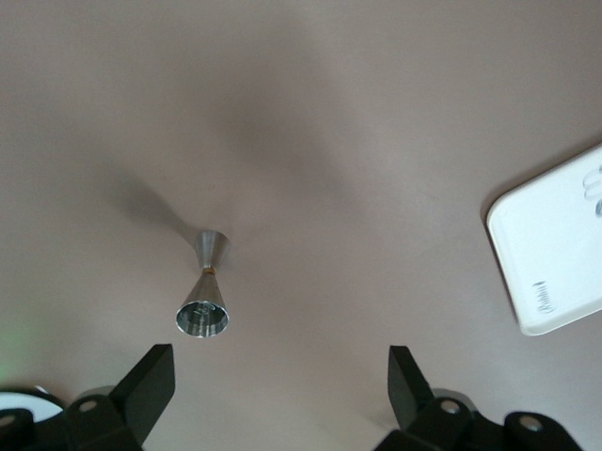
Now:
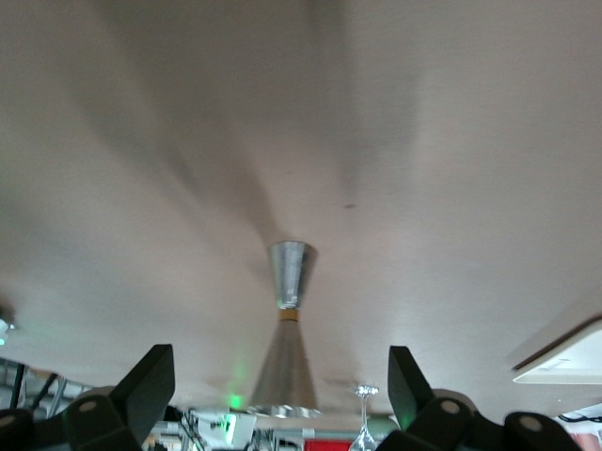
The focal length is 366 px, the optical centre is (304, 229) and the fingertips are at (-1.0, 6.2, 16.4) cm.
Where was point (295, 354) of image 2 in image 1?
[217, 295]
